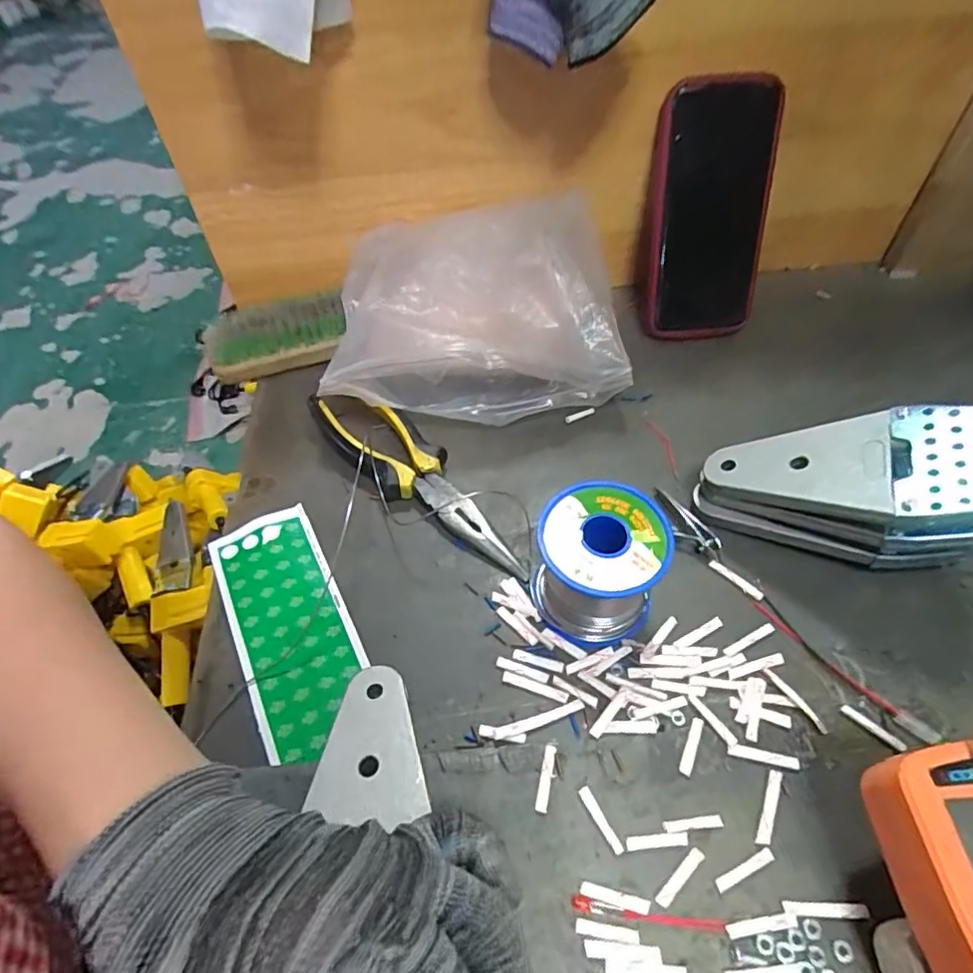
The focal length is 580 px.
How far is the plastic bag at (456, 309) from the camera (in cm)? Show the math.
Edge pixels: (320, 379), (633, 379)
Physical size parallel to the image plane ≈ 23.0 cm
Size in the image = 633 - 320 = 313 px
Depth = focal length · physical size / size in the image = 580 · 23.0 / 313 = 42.6 cm
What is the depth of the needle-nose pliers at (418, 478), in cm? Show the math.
Edge pixels: (308, 398), (528, 580)
Physical size parallel to the image plane ≈ 18.2 cm
Size in the image = √((528 - 308)² + (580 - 398)²) = 286 px
Depth = focal length · physical size / size in the image = 580 · 18.2 / 286 = 36.9 cm
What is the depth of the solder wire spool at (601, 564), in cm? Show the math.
Edge pixels: (601, 480), (601, 646)
Physical size parallel to the image plane ≈ 8.8 cm
Size in the image = 646 - 480 = 166 px
Depth = focal length · physical size / size in the image = 580 · 8.8 / 166 = 30.7 cm
